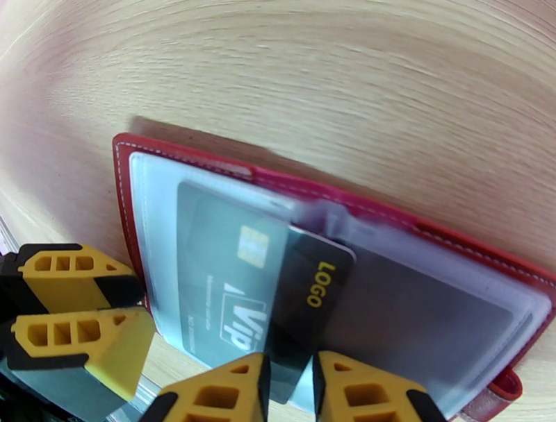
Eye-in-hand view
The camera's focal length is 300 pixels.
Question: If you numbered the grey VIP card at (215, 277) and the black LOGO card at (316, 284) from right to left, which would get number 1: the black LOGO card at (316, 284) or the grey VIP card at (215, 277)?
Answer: The black LOGO card

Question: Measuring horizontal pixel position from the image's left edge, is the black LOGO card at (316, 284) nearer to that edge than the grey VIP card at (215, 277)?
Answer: No

